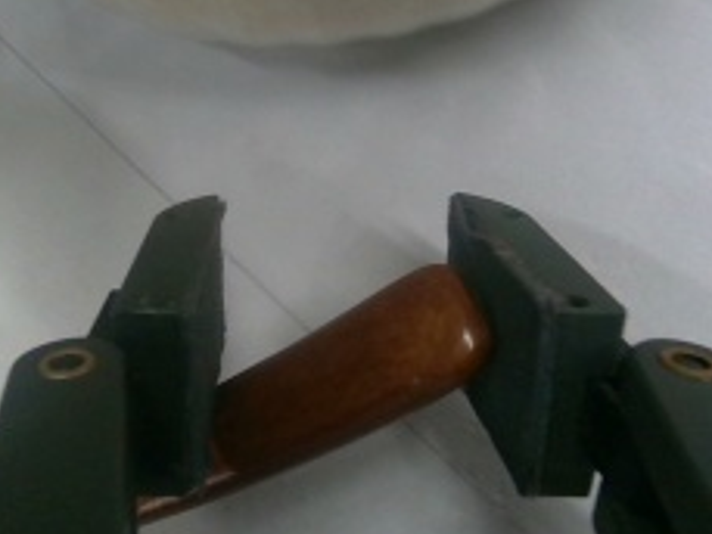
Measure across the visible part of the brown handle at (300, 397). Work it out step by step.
True size ≈ 1.3 cm
Edge pixels: (279, 354), (326, 449)
Apparent size = √((326 - 279)² + (449 - 354)²) = 106 px
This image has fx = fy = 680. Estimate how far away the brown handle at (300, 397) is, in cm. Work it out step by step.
Depth = focal length · true size / apparent size = 680 · 1.3 / 106 = 8.3 cm
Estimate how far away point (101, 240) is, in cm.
13.7
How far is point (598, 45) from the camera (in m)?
0.128
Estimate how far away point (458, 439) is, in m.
0.107
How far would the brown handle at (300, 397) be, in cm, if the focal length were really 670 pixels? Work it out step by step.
Depth = focal length · true size / apparent size = 670 · 1.3 / 106 = 8.2 cm
